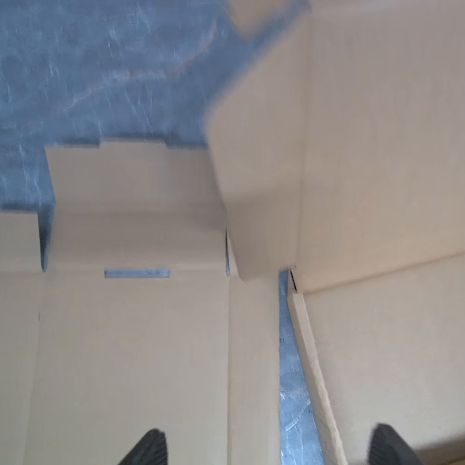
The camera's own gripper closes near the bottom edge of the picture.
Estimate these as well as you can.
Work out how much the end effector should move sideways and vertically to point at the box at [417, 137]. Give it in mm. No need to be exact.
right 82 mm, up 69 mm
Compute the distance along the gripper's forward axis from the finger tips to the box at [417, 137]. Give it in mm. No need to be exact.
118 mm
